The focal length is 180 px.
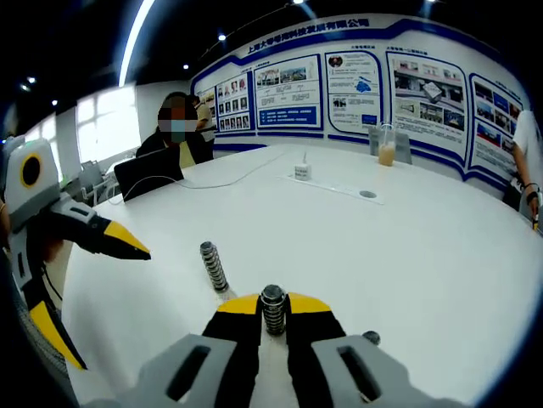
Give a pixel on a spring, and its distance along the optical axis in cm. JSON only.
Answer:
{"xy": [272, 310], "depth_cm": 10.0}

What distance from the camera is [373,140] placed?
1.220m

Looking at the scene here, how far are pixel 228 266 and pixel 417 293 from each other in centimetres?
21.9

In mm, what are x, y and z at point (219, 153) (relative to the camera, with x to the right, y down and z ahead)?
(-1256, -1292, 3788)

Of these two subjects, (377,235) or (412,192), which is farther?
(412,192)

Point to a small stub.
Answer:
[370, 337]

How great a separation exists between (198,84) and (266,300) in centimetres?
489.3

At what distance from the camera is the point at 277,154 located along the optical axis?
803 millimetres

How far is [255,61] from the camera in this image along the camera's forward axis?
7.016ft

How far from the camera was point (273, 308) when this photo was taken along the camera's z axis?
0.323 ft

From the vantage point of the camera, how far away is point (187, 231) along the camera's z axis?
0.869 feet

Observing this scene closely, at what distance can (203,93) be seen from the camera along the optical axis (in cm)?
331.9

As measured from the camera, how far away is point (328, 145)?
2.115m

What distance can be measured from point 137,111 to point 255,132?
127.18 inches

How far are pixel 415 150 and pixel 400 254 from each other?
6.354 feet

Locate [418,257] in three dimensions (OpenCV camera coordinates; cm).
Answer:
(19.6, 6.4, 17.7)

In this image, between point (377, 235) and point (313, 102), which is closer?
point (377, 235)

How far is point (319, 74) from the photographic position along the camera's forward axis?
5.566 feet

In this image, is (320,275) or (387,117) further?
(387,117)
